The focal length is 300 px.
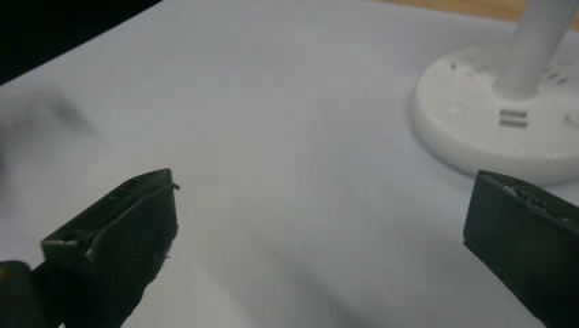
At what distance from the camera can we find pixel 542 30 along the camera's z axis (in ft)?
0.503

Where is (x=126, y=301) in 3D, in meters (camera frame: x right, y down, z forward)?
(-0.036, 0.030, 0.065)

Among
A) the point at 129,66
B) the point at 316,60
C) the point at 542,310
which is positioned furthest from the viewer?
the point at 129,66

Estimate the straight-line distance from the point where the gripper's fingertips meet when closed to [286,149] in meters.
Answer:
0.126

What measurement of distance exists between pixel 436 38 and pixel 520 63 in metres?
0.140

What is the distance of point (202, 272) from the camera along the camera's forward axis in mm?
184

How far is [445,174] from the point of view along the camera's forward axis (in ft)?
0.637

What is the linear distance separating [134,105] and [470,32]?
1.162 feet

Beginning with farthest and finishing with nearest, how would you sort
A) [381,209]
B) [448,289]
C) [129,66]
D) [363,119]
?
1. [129,66]
2. [363,119]
3. [381,209]
4. [448,289]

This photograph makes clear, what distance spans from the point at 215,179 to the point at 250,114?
2.97 inches

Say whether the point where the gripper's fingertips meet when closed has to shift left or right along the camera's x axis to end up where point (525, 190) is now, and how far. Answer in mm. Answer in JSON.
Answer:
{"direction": "right", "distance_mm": 48}

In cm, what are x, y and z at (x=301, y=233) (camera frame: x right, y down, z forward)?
(0.8, 4.4, 18.8)

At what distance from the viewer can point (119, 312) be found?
0.063 metres

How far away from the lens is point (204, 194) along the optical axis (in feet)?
0.736

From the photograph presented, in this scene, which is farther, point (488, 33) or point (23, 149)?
point (23, 149)

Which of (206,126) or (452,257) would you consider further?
(206,126)

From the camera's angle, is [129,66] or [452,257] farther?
[129,66]

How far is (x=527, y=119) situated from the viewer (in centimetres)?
17.3

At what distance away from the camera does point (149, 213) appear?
73 millimetres

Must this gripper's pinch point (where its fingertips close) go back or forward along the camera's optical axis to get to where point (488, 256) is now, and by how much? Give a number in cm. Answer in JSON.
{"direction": "back", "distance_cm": 3.4}

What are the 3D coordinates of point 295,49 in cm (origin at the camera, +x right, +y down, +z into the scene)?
(0.7, -12.7, 33.1)

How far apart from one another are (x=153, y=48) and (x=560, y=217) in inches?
17.87

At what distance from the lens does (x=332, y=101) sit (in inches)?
10.36

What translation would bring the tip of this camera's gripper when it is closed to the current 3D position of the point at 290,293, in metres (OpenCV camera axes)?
(-0.008, 0.066, 0.053)

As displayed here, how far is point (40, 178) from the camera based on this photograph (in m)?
0.275

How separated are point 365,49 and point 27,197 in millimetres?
346

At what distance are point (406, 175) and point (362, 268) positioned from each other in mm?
72
